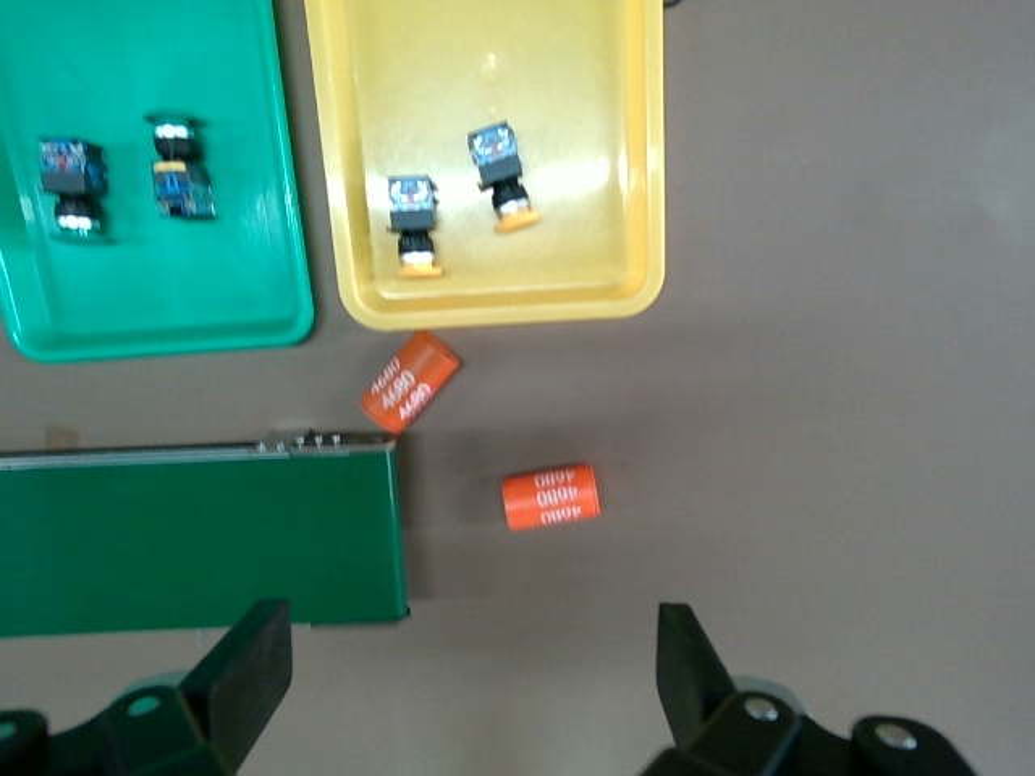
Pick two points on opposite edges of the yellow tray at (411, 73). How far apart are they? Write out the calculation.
Actual size: about 26.4 cm
Edge pixels: (325, 165), (661, 162)
Size in the image = sqrt((661 - 325)^2 + (165 - 162)^2) = 336 px
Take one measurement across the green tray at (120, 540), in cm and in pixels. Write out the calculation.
Actual size: about 15.2 cm
Edge pixels: (197, 448), (204, 626)
Size in the image = sqrt((204 - 197)^2 + (626 - 448)^2) = 178 px
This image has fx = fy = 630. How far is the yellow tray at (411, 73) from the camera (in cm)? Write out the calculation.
Distance = focal length * actual size / size in the image = 630 * 26.4 / 336 = 49.5 cm
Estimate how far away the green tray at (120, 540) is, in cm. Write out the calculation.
Distance = focal length * actual size / size in the image = 630 * 15.2 / 178 = 53.8 cm
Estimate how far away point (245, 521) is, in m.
0.50
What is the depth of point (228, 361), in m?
0.54
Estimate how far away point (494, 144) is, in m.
0.48
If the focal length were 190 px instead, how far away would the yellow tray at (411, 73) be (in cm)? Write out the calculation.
Distance = focal length * actual size / size in the image = 190 * 26.4 / 336 = 14.9 cm
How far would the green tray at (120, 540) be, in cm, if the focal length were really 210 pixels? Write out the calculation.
Distance = focal length * actual size / size in the image = 210 * 15.2 / 178 = 17.9 cm
